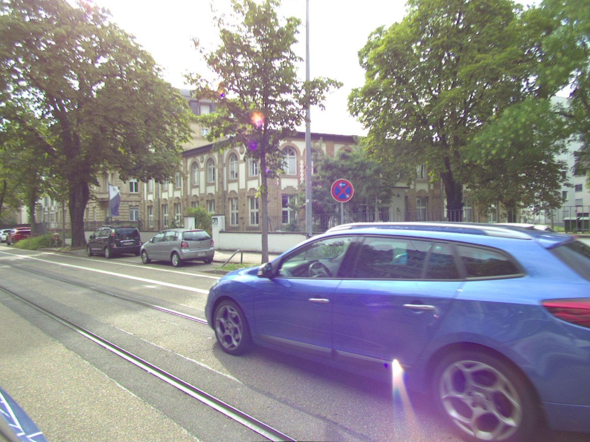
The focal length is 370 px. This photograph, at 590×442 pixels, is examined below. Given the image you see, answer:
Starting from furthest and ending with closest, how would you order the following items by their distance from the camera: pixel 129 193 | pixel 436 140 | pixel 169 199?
pixel 129 193, pixel 169 199, pixel 436 140

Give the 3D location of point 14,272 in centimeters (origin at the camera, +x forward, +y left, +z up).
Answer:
(1281, 973, -174)

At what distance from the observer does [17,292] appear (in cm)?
866

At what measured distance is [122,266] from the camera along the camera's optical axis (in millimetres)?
15191

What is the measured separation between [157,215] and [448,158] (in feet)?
92.0

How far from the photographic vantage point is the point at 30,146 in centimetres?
2367

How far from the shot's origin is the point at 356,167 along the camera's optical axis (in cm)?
2090

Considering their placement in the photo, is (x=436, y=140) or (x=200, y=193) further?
(x=200, y=193)

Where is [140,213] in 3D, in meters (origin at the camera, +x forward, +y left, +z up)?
(48.43, 20.27, 0.94)

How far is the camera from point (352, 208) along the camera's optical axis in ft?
69.3

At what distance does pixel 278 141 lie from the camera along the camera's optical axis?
11.7 meters

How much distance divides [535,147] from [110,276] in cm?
1667

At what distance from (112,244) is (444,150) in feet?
58.5

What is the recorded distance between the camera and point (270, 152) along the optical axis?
11794mm

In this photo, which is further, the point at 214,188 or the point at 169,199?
the point at 169,199

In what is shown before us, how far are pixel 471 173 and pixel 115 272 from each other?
1734 cm

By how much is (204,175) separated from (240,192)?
205 inches

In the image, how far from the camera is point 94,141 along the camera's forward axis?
23.2 metres

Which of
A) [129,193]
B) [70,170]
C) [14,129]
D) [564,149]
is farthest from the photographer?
[129,193]

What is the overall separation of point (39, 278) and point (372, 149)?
18.9 m

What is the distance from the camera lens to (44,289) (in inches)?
348

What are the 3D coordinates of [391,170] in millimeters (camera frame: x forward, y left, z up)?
(21100, -5564, 2842)

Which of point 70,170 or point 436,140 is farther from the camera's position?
point 70,170
